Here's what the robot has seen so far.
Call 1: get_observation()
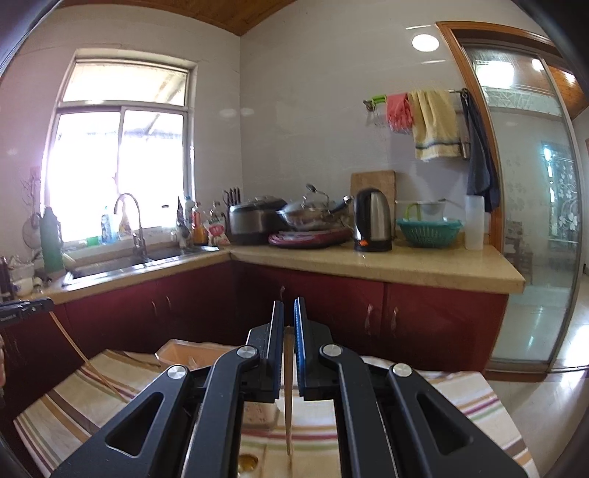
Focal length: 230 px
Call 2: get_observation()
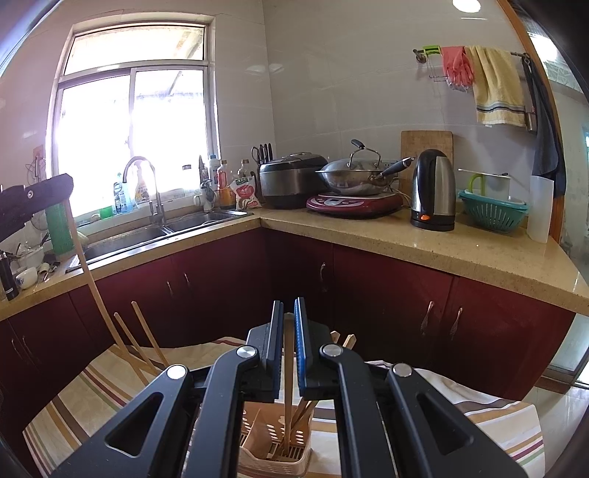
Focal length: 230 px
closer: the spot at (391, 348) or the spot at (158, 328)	The spot at (391, 348).
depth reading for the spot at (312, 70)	1.05 metres.
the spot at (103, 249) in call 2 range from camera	0.81 metres.
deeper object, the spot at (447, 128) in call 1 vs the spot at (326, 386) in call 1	The spot at (447, 128) in call 1.
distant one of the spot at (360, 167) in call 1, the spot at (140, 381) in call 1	The spot at (360, 167) in call 1.
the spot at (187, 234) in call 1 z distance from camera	1.29 metres.
